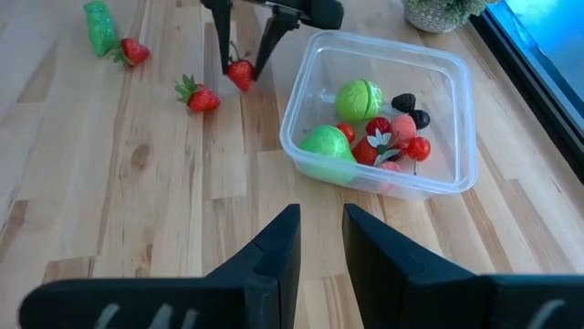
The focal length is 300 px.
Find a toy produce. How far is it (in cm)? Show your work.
Position in the image: (359, 96)
Edges: (335, 100), (382, 100)
Size in pixels = 382 − 335 = 47 px
Physical size ≈ 5.1 cm
Depth = focal length × physical size ÷ size in pixels = 300 × 5.1 ÷ 47 = 32.6 cm
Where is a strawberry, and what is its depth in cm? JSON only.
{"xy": [202, 100], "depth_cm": 32.9}
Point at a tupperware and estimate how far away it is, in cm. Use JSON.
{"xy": [432, 64], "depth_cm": 33.7}
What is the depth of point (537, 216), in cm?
30.3
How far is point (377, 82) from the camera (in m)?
0.376
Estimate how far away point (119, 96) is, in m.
0.338
